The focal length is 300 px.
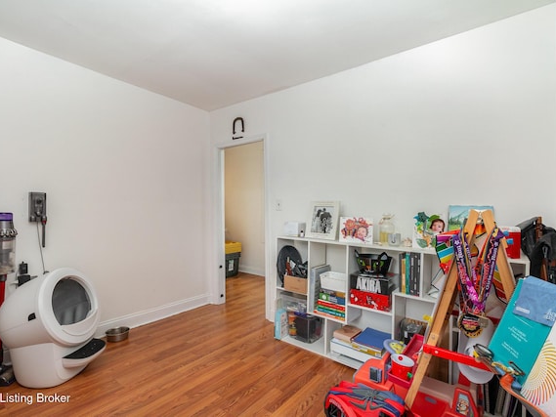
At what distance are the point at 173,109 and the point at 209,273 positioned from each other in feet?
6.82

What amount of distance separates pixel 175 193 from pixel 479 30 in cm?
317

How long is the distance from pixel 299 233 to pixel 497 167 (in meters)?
1.62

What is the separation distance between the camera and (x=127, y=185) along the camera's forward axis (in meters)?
3.07

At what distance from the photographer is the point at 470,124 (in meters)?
2.17

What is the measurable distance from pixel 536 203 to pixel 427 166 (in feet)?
2.31

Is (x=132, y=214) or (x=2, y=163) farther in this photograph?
(x=132, y=214)

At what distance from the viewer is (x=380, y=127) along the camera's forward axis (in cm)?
257

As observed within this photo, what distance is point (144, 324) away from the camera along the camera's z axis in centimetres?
317

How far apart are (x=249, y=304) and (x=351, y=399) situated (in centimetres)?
253

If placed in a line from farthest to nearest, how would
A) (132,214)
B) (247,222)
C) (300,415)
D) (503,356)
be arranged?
(247,222)
(132,214)
(300,415)
(503,356)

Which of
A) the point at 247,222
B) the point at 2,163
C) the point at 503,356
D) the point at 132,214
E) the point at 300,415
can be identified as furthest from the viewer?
the point at 247,222

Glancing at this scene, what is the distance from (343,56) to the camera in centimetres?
252

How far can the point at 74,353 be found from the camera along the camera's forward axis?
213 cm

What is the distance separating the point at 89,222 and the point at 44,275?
0.77 metres

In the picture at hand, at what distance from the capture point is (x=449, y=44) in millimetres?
2253

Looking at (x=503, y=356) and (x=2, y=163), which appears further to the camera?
(x=2, y=163)

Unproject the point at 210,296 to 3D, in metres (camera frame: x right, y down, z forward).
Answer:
(-0.88, 1.15, 3.87)

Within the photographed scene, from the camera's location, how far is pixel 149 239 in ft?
10.7

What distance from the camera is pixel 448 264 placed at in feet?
4.93

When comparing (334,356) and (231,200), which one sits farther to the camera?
(231,200)

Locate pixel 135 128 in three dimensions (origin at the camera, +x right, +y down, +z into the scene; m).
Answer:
(-1.51, -0.85, 3.13)

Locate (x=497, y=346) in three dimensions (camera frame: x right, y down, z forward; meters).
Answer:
(0.92, 0.58, 1.27)
